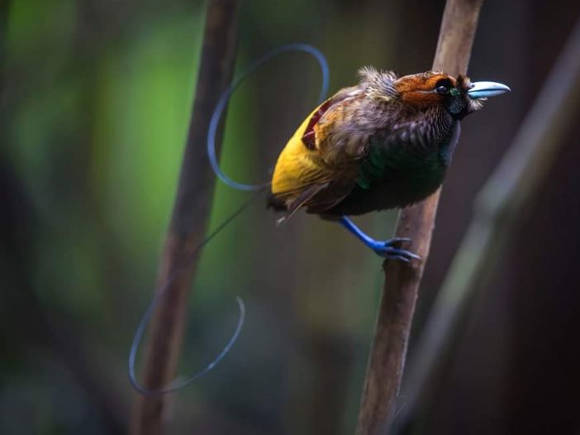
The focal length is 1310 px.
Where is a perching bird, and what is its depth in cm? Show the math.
Location: (376, 149)
Edge pixels: (275, 208), (498, 83)
Apparent size = sqrt((498 - 275)^2 + (208 - 83)^2) = 256 px
Physical size ≈ 14.5 cm
Depth = focal length * physical size / apparent size = 1310 * 14.5 / 256 = 74.2 cm
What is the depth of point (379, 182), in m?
0.76
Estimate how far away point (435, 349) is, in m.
0.88
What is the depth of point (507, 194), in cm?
88.8
